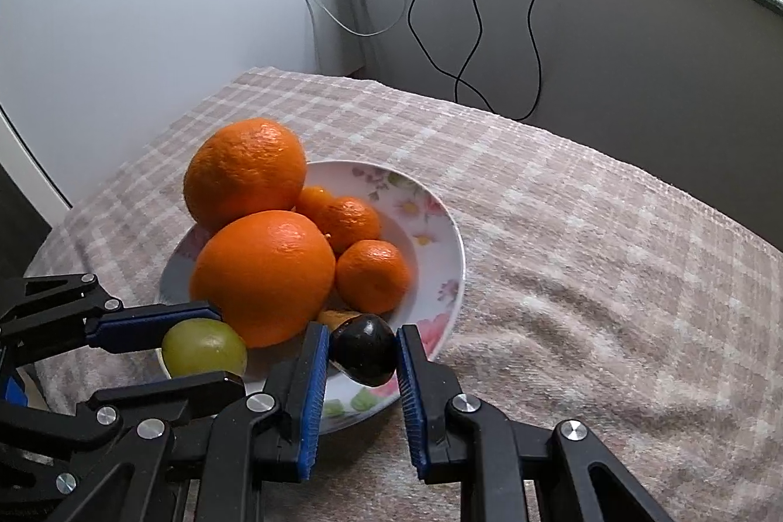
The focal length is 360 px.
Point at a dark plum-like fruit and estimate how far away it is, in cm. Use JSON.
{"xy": [363, 349], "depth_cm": 11.2}
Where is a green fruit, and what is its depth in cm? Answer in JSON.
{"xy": [204, 348], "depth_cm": 11.7}
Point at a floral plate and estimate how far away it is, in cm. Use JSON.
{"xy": [432, 225], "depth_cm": 19.4}
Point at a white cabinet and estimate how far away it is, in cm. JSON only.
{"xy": [122, 20], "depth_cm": 33.2}
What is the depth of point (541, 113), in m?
0.52
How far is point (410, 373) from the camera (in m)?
0.09
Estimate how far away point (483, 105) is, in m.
0.57
